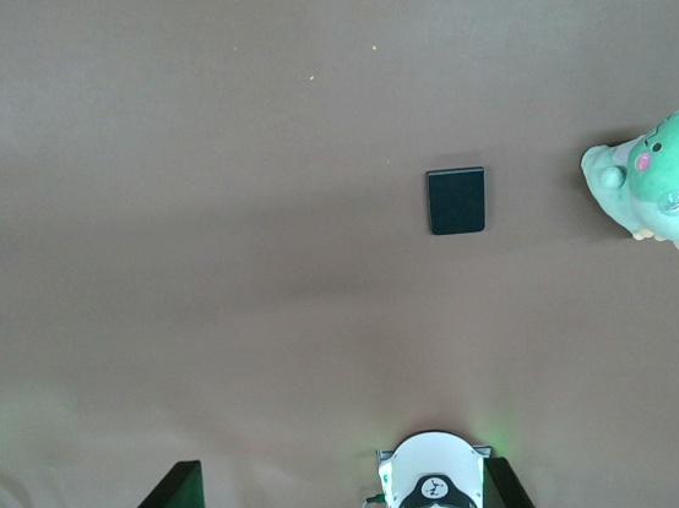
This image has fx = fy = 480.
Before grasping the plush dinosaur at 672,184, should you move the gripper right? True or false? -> true
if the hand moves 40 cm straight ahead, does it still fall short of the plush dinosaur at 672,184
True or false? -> false
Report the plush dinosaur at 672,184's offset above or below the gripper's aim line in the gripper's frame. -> up: 13.1 cm
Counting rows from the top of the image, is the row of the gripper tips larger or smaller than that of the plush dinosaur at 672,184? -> larger
